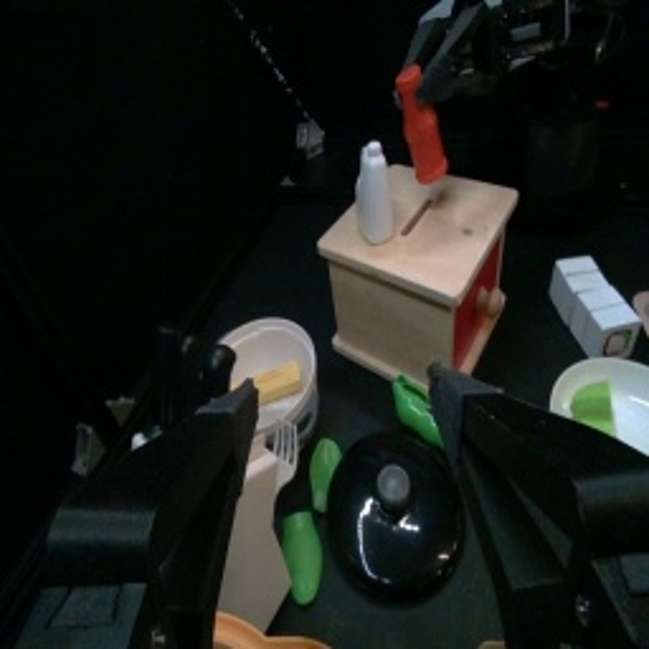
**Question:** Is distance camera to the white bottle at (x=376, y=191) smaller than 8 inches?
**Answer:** No

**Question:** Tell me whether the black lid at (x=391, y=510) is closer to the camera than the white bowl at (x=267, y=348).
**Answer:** Yes

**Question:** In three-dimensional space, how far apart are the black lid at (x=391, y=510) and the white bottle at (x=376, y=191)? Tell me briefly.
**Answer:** Around 7.8 inches.

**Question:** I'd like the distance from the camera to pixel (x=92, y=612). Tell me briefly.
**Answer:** Roughly 2.7 inches.

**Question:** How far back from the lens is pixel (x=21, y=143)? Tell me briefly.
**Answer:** Pixel (x=21, y=143) sits about 12.1 inches away.

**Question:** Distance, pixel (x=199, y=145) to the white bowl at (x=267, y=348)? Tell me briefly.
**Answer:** About 8.6 inches, straight-line.

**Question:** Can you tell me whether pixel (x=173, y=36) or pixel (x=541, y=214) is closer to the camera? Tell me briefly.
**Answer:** Pixel (x=173, y=36) is nearer.

